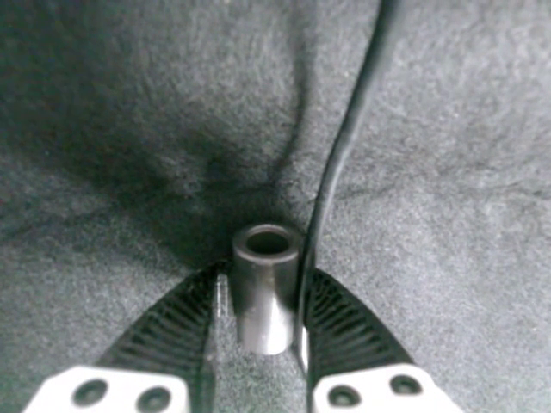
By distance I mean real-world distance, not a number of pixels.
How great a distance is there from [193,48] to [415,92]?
5.8 cm

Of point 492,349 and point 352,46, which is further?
point 492,349

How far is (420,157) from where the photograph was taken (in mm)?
114

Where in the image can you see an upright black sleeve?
[266, 292]

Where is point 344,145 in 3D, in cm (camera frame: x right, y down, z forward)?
(2.1, -1.5, 11.1)

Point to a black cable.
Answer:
(344,145)

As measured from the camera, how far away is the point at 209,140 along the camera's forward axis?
0.358 ft

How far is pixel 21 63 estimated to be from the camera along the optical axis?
4.00 inches

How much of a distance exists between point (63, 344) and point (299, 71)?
0.118 meters

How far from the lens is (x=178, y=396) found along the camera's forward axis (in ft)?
0.242

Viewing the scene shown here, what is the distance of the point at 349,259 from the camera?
0.131 m

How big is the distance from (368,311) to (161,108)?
0.076 metres

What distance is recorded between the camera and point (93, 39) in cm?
9.9

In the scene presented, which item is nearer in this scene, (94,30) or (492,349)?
(94,30)

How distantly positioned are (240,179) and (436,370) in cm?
10.2

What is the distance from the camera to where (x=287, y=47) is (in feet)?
0.309

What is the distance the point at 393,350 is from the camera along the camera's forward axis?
0.088 m

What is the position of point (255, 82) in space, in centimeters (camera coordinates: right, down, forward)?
(-0.4, -3.0, 9.8)
